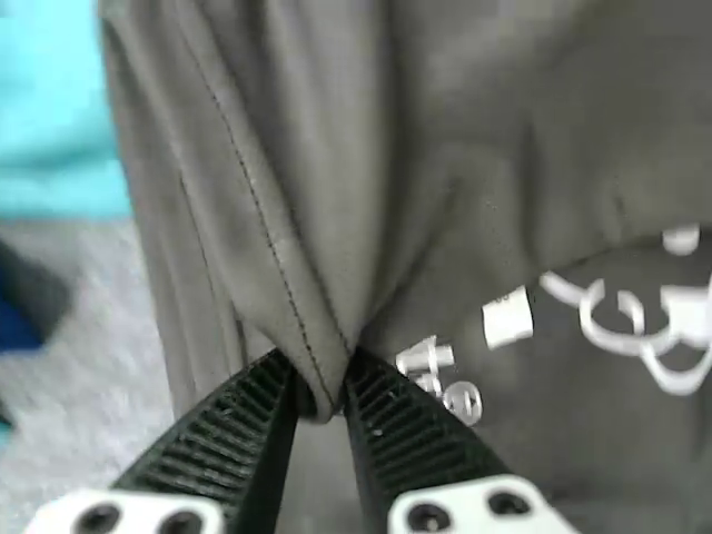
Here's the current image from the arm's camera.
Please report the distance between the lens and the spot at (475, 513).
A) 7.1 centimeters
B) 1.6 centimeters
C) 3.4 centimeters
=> A) 7.1 centimeters
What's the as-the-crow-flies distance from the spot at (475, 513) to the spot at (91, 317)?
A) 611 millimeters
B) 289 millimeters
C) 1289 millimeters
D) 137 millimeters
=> D) 137 millimeters
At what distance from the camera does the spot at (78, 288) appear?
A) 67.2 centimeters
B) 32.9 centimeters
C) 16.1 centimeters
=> C) 16.1 centimeters
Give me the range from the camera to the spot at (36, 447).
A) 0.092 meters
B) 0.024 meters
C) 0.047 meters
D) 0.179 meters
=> D) 0.179 meters
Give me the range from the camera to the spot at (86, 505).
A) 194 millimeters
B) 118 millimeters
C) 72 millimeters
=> C) 72 millimeters
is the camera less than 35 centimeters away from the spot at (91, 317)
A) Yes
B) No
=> A) Yes
